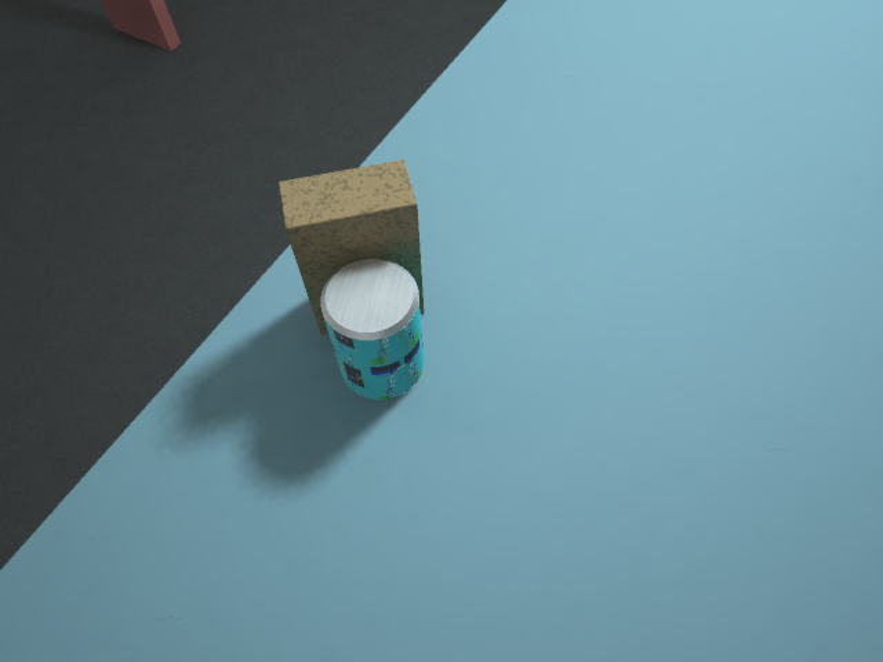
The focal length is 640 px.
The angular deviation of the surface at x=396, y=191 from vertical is 90 degrees.
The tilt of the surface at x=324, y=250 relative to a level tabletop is 90 degrees.
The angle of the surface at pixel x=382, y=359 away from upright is 0 degrees.
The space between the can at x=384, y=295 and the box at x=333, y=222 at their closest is 6 mm.
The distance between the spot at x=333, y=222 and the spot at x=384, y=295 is 65 mm.
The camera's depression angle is 59 degrees.
